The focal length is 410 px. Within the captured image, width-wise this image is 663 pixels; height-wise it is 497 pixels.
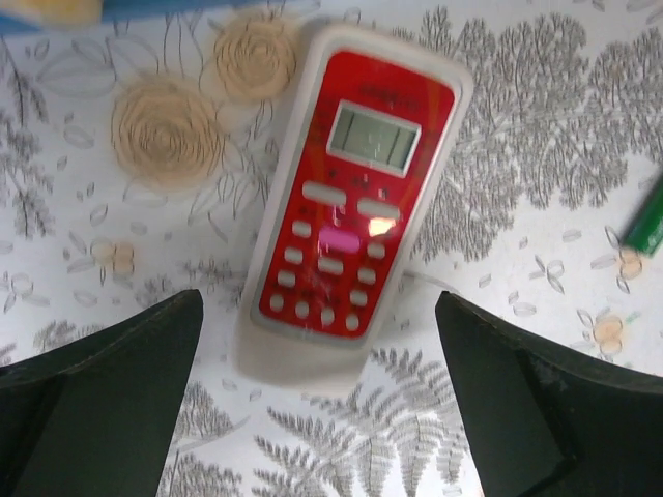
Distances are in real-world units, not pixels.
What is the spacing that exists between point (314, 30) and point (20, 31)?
0.095 metres

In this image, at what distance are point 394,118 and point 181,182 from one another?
7.9cm

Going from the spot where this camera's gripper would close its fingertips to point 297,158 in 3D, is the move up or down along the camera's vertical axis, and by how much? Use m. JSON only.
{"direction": "up", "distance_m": 0.048}

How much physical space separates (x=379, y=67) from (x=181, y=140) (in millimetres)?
72

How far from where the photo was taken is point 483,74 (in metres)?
0.140

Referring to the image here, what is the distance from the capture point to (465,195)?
15.4 cm

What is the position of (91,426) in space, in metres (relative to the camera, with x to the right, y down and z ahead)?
(-0.046, 0.034, 0.079)

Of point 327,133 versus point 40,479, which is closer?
point 40,479

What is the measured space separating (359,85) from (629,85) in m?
0.099

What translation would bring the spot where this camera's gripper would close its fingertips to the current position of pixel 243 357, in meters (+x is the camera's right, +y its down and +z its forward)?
(-0.030, 0.023, 0.010)

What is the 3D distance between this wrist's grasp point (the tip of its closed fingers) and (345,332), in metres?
0.016

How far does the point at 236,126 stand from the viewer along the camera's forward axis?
0.468 feet

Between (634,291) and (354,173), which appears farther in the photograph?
(634,291)

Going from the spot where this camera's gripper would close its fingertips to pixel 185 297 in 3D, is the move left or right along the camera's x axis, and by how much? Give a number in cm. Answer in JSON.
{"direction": "left", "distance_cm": 4.4}

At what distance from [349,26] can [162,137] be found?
0.074m

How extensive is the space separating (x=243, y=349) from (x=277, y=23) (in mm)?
117

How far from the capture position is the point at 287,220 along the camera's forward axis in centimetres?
13.8

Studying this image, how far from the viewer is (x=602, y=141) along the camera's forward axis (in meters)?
0.149

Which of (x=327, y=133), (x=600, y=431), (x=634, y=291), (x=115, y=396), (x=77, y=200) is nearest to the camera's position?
(x=600, y=431)

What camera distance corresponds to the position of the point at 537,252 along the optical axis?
16.3 cm

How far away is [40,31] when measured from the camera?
0.130m

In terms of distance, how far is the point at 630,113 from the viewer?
0.146 meters

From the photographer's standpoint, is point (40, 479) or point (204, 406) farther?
point (204, 406)

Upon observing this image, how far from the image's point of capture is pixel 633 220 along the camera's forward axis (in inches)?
6.30

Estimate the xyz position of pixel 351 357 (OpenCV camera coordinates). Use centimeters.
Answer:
(1.1, 4.1, 15.8)

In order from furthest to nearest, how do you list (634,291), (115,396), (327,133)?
(634,291)
(327,133)
(115,396)

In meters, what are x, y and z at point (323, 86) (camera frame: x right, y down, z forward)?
(0.000, -0.051, 0.126)
